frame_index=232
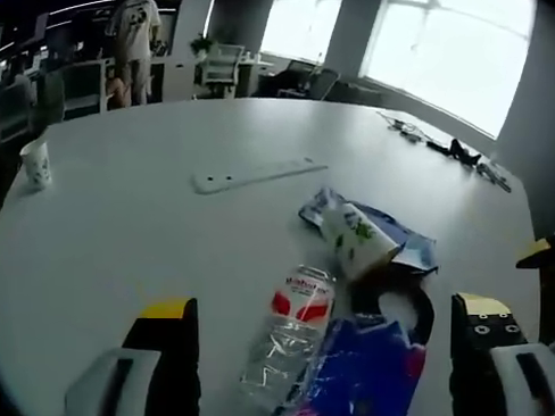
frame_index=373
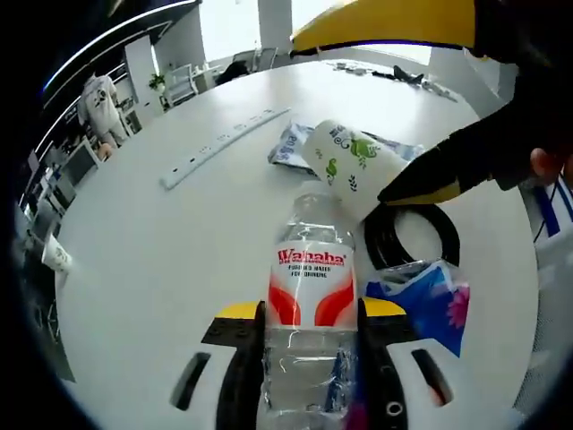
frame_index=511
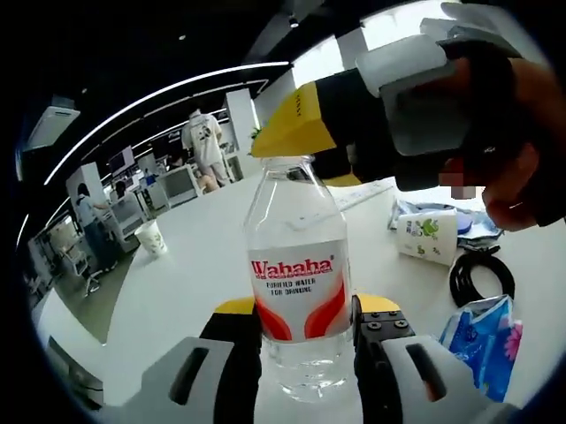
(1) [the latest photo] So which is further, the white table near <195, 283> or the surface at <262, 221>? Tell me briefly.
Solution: That would be the white table near <195, 283>.
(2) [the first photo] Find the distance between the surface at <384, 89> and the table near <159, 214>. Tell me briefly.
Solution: Around 8.7 ft.
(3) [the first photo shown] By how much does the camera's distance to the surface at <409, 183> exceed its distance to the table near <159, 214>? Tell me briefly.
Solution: 0.7 ft.
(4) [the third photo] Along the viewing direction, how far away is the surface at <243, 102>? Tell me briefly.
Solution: Close to 14.7 ft.
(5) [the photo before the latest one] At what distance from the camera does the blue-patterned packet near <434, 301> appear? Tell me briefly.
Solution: Roughly 0.3 ft.
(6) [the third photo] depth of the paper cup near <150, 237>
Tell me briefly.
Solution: Roughly 1.1 ft from the viewpoint.
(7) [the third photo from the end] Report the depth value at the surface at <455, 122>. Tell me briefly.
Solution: The depth is 5.6 ft.
